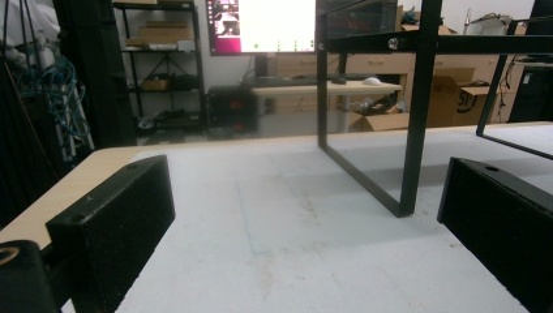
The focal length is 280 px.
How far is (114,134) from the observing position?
204.1 cm

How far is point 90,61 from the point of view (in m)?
1.862

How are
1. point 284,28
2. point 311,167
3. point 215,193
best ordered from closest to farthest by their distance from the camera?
1. point 215,193
2. point 311,167
3. point 284,28

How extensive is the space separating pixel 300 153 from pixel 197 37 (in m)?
2.480

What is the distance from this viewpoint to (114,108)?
198.6cm

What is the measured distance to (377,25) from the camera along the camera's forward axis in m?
1.690

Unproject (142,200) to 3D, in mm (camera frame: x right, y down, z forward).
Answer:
(-36, 12, 76)

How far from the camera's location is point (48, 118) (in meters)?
1.572

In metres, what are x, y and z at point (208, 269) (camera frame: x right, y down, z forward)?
(-0.046, 0.075, 0.189)

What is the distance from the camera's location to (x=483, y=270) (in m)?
0.187

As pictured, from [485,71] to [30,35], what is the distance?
2.842 meters

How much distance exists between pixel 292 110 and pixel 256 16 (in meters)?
0.690

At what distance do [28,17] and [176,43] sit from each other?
115.6cm

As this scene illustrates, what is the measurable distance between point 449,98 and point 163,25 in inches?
94.17

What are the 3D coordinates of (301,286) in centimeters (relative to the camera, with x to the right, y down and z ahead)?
(1.6, 8.1, 17.6)

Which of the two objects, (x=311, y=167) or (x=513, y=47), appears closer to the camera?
(x=513, y=47)

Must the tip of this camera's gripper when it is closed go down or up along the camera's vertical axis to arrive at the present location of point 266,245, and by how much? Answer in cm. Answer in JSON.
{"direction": "down", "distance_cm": 5.9}

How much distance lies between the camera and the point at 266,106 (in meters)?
1.760

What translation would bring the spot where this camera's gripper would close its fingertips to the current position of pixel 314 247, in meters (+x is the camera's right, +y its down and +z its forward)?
(0.019, 0.060, 0.098)

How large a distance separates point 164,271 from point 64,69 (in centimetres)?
212.7

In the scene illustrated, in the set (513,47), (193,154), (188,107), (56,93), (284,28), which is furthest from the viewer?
(188,107)

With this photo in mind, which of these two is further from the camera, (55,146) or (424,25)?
(55,146)

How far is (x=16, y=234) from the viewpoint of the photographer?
0.257 m

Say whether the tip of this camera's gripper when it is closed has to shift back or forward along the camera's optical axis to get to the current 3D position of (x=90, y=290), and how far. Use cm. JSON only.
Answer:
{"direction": "back", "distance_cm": 5.6}

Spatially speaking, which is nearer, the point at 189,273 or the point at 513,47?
the point at 189,273

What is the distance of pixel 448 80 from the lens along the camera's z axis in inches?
66.99

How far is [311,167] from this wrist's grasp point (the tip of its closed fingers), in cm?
24.4
